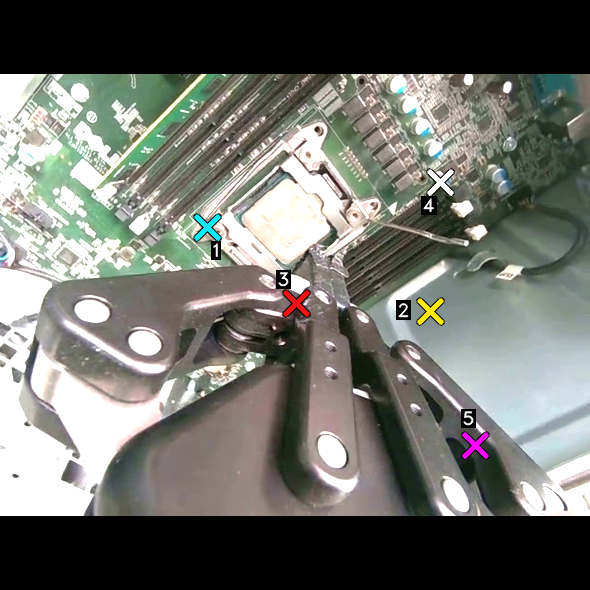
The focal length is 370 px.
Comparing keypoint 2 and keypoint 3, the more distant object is keypoint 2.
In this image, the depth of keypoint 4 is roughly 21cm.
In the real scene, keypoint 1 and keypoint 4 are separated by 14cm, point to point.
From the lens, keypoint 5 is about 9cm away.
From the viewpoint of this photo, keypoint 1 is 22cm away.
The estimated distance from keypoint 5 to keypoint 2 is 15cm.
